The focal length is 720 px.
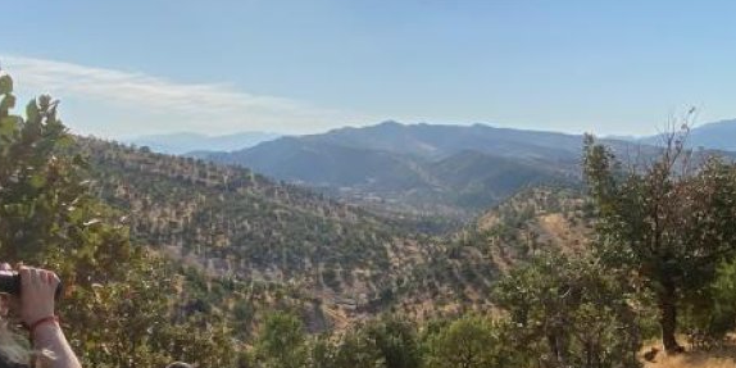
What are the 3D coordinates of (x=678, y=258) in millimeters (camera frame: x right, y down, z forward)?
(9007, 2291, 22160)

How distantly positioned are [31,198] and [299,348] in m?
41.3

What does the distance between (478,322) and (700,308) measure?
77.9ft

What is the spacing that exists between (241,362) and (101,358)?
76.5ft

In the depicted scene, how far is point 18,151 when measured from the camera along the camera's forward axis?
4.68m

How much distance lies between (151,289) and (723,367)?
13.8 metres

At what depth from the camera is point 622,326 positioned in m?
14.6

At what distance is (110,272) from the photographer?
623 centimetres

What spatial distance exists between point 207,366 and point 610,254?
14.5 m

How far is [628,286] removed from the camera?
20.4 metres

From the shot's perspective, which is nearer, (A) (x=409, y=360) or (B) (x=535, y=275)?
(B) (x=535, y=275)

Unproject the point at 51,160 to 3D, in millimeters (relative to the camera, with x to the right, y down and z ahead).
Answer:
(-2276, -161, 4986)

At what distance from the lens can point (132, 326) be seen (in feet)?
56.4

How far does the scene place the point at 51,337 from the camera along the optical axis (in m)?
2.48

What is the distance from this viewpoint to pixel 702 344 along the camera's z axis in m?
23.4

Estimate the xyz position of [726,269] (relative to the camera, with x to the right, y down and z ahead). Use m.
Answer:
(11.39, 2.89, 24.41)

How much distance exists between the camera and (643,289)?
21.7 meters

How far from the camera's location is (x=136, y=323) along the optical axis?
679 inches

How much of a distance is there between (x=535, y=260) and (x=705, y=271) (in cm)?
574
